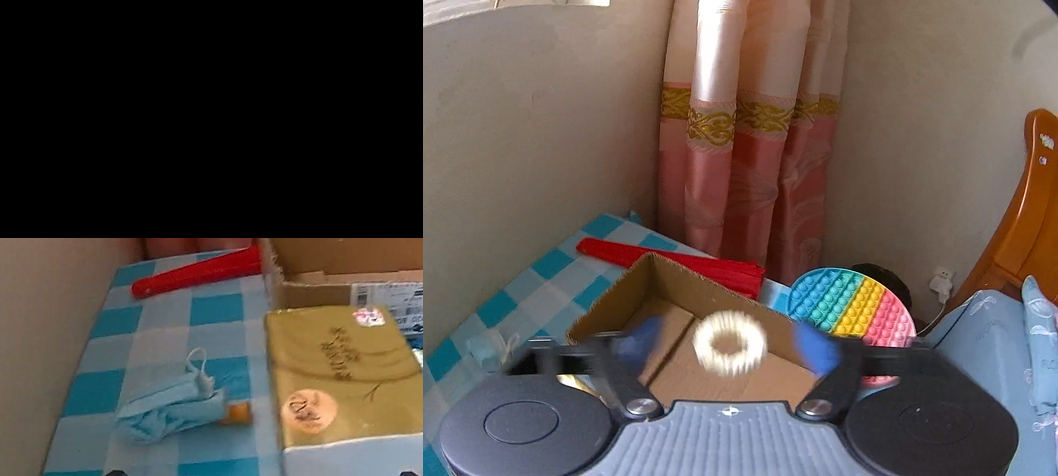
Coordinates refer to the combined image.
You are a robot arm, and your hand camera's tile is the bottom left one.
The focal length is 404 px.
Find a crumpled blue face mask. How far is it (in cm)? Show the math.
Location: (173, 408)
Edges: (137, 441), (213, 379)
Span in the image = sqrt((213 - 137)^2 + (441 - 379)^2) = 98 px
Real span: about 7.1 cm
Depth = focal length * real span / span in the image = 404 * 7.1 / 98 = 29.3 cm
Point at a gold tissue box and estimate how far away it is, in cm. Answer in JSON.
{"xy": [347, 389], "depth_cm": 22.7}
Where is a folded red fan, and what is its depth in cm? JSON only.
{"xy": [197, 270], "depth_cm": 46.6}
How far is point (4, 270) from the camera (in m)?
0.240
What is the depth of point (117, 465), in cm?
27.4
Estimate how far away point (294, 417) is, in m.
0.215
